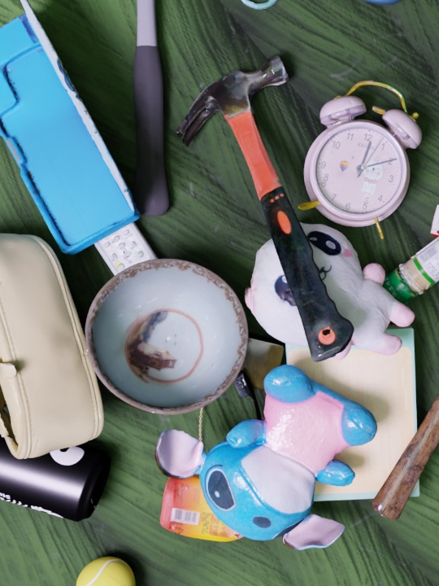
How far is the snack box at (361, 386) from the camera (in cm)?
83.9
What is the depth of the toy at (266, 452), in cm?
77.6
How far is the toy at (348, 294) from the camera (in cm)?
78.6
